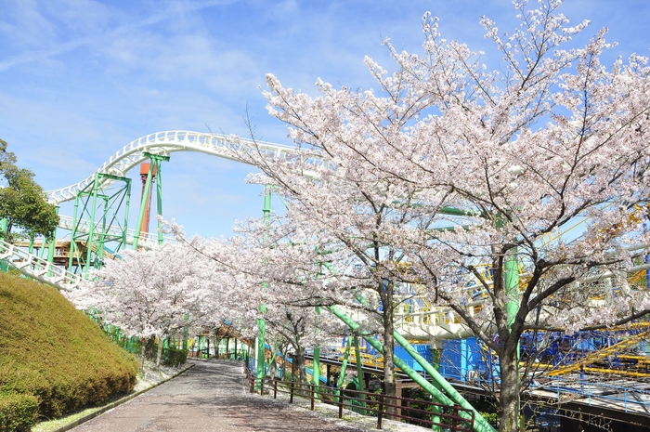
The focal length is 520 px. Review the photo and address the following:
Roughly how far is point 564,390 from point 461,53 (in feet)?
32.9

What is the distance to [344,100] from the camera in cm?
950

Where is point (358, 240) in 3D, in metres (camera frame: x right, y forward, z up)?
(0.65, 9.95, -0.46)

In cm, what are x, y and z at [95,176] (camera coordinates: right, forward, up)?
(-1705, 3856, 289)

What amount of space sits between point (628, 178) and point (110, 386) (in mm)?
13672

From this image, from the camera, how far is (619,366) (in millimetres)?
17328

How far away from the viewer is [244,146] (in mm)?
10484

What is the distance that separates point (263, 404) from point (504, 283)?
923cm

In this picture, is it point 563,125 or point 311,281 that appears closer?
point 563,125

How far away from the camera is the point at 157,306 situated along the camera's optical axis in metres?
24.6

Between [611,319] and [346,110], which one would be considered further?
[346,110]

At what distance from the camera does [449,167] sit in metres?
7.05

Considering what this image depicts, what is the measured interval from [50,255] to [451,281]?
4140 cm

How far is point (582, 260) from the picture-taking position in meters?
6.89

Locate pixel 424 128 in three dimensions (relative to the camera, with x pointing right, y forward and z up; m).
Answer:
(1.70, 8.83, 1.48)

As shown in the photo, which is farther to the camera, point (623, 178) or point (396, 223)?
point (396, 223)

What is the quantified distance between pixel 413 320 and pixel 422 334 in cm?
217

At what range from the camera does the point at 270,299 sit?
41.2 feet

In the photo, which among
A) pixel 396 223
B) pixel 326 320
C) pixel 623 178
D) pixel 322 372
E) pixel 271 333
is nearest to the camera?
pixel 623 178

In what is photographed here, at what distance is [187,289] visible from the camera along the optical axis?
2742 centimetres

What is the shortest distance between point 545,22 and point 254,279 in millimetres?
8273

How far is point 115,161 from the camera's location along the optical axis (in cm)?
3772

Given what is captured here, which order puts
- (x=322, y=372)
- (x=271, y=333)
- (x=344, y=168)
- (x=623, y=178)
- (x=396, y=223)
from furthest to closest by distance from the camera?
(x=322, y=372)
(x=271, y=333)
(x=396, y=223)
(x=344, y=168)
(x=623, y=178)
